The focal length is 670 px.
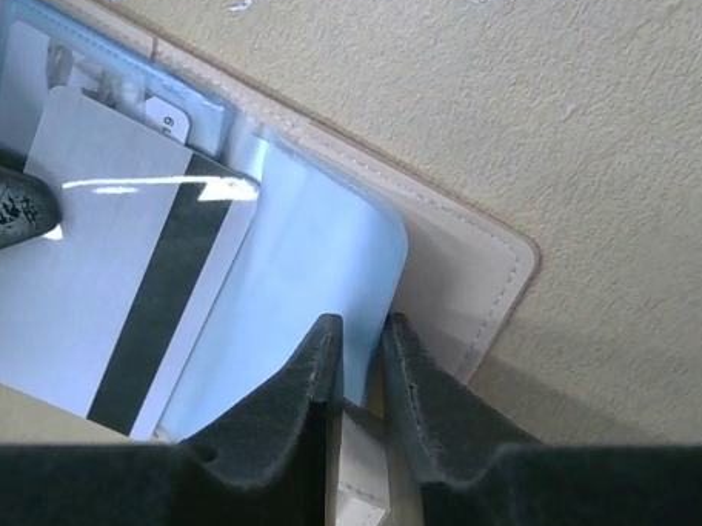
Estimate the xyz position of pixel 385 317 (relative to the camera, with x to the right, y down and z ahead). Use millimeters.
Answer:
(7, 11, 141)

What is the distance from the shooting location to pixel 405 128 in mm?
141

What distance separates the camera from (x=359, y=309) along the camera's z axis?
0.15 m

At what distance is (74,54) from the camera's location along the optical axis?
16.5 centimetres

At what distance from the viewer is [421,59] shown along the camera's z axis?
136 mm

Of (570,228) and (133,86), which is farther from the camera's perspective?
(133,86)

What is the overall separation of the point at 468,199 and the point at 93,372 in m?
0.11

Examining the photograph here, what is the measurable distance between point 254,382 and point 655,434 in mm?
93

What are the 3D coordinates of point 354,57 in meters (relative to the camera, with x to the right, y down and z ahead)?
(0.001, -0.043, 0.141)

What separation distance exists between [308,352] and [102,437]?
4.82 inches

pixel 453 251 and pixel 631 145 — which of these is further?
pixel 453 251

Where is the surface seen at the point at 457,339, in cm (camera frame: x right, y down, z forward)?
(2.4, 1.7, 15.0)

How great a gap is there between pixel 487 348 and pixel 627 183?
1.82 inches

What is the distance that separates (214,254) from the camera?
6.41 inches

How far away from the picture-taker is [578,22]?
0.12 metres

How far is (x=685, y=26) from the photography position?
115 mm

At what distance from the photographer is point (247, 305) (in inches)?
6.44

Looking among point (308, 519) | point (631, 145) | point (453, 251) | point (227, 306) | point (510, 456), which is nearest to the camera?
point (510, 456)

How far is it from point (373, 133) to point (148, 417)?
10.2 centimetres

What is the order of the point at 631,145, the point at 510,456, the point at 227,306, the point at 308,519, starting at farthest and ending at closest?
1. the point at 227,306
2. the point at 631,145
3. the point at 308,519
4. the point at 510,456

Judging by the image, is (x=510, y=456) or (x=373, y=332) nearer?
(x=510, y=456)

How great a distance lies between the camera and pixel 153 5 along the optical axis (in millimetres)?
158
